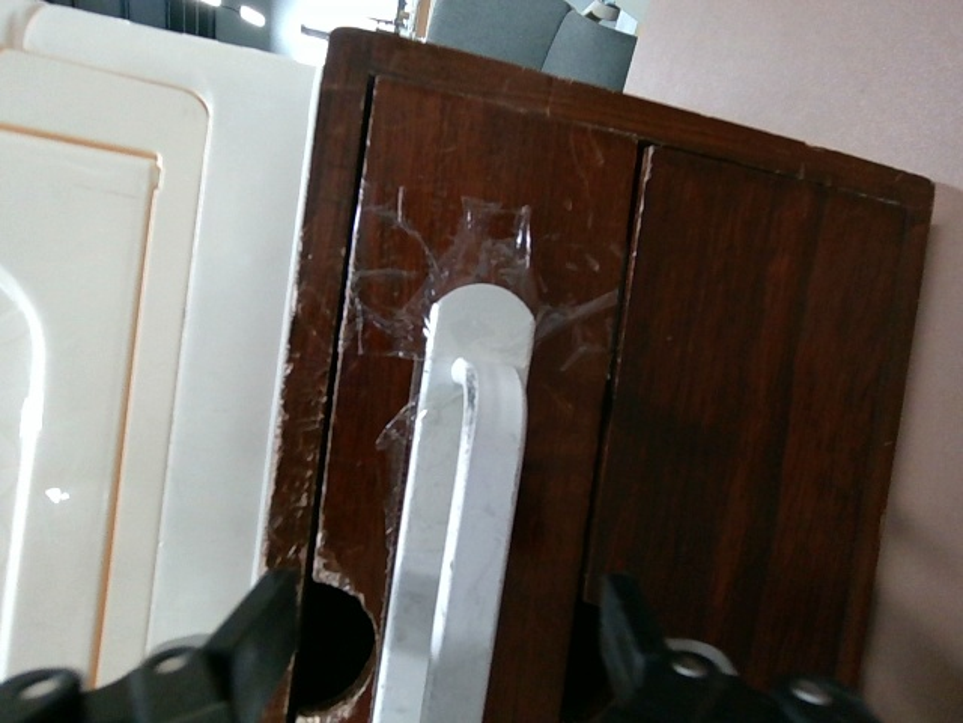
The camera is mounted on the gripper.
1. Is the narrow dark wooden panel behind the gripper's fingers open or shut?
It appears shut.
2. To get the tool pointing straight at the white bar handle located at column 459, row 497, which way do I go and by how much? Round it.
Adjust 1 cm right and 3 cm up.
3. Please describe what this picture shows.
The picture shows a white handle held with clear tape on a worn, dark brown wooden cabinet, with a glossy white panel to the left, a pinkish wall to the right and black gripper fingers at the bottom.
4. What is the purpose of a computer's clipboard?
A clipboard temporarily stores copied or cut data so that it can be pasted elsewhere.
